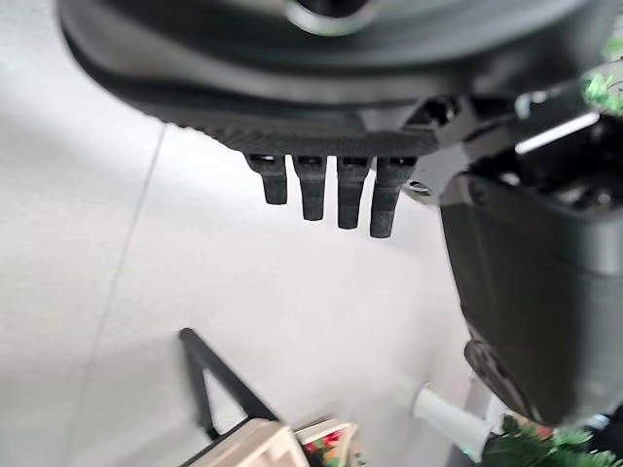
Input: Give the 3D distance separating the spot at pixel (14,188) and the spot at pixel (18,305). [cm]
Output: 19.2 cm
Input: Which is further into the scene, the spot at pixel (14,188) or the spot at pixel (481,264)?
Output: The spot at pixel (14,188)
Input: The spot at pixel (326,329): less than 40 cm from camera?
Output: Nope
